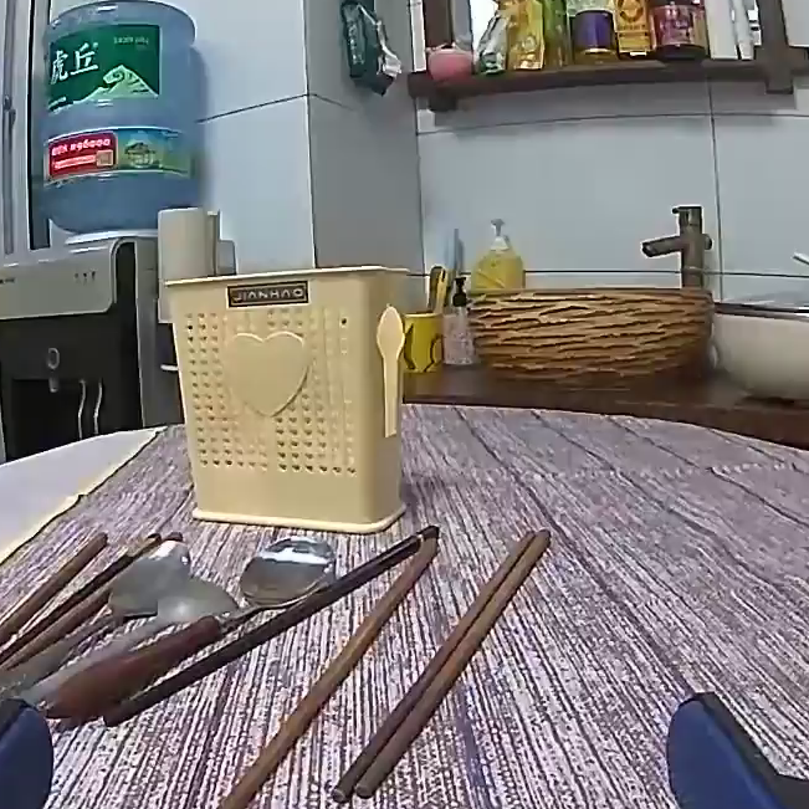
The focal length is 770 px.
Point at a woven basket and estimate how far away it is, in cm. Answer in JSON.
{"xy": [574, 334], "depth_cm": 98.5}
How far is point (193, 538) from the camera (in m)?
0.46
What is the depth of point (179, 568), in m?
0.37
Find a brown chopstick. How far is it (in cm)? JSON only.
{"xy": [367, 633], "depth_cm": 31.4}
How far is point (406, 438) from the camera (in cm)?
75.3
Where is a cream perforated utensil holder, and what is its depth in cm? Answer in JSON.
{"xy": [277, 357], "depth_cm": 44.6}
